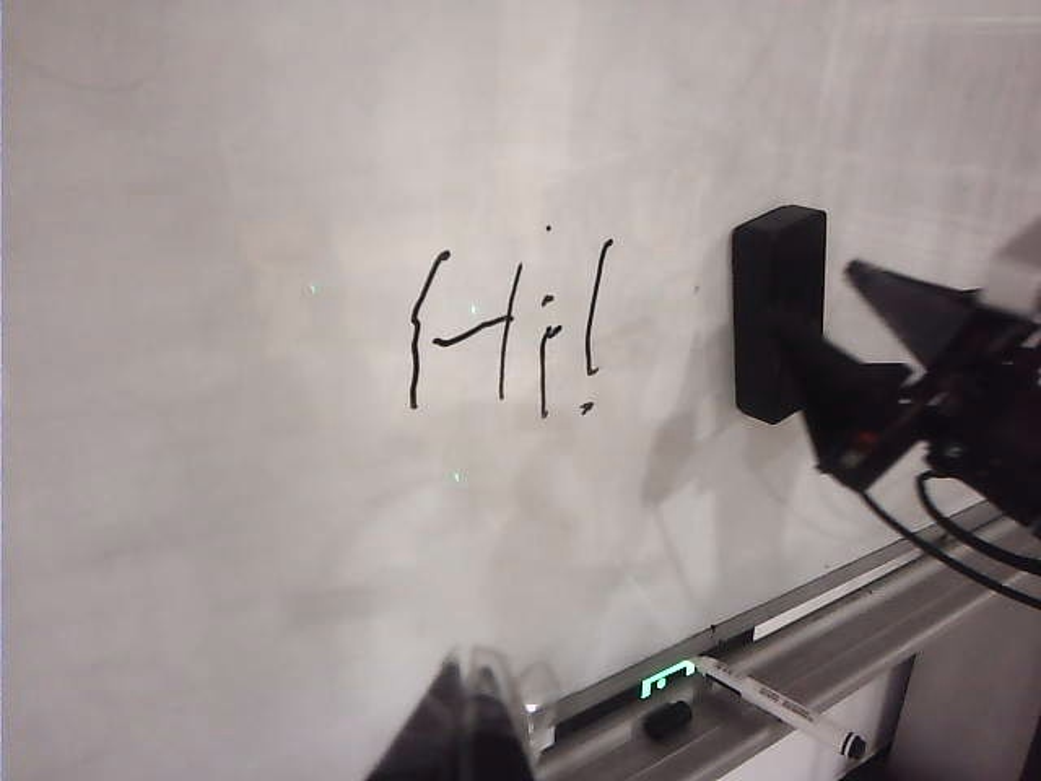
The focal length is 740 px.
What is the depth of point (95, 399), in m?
0.27
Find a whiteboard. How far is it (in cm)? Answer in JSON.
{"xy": [254, 545], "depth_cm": 32.3}
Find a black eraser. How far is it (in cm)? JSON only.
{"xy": [775, 248], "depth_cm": 40.1}
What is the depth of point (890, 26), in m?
0.42
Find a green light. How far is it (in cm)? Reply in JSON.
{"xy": [656, 682], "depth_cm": 52.0}
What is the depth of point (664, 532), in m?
0.47
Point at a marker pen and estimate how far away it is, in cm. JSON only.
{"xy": [745, 687], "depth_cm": 52.2}
